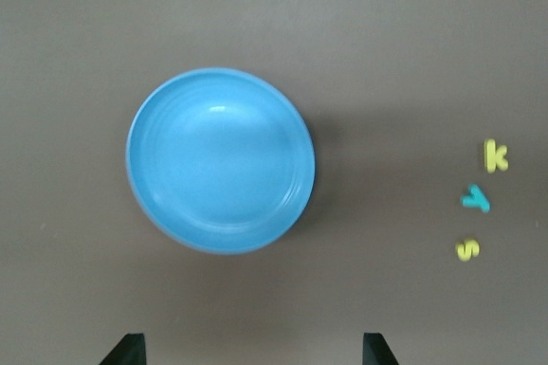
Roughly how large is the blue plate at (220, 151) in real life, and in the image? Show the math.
Actual span: about 19.5 cm
Opposite edges: (126, 161), (314, 161)
Span in pixels = 314 - 126 = 188 px
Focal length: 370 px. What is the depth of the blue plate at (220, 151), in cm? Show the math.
Depth = focal length * actual span / span in pixels = 370 * 19.5 / 188 = 38.4 cm
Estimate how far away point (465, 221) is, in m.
0.420
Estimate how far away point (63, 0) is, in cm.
35.5
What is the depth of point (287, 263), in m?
0.448
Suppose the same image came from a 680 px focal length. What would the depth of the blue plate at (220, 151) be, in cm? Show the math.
Depth = focal length * actual span / span in pixels = 680 * 19.5 / 188 = 70.5 cm
